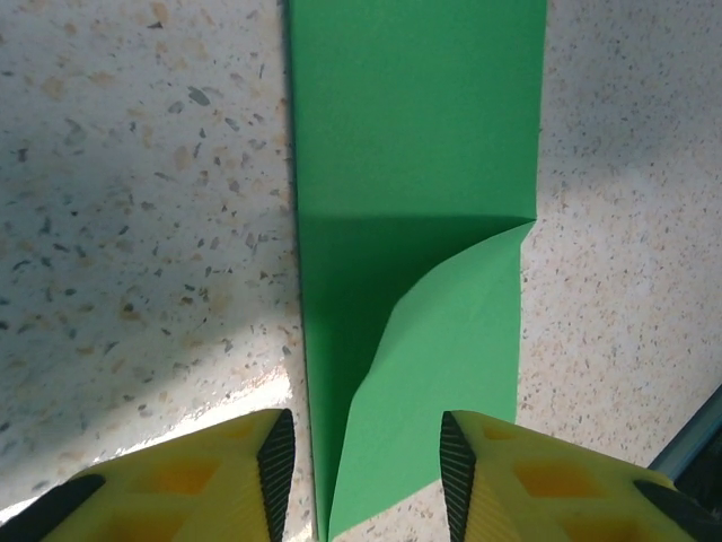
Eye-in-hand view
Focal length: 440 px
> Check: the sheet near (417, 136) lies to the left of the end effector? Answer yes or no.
no
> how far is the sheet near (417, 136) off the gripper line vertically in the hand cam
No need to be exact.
Go 5 cm up.
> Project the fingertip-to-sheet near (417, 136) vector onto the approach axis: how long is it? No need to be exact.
Roughly 7 cm ahead of the tips.
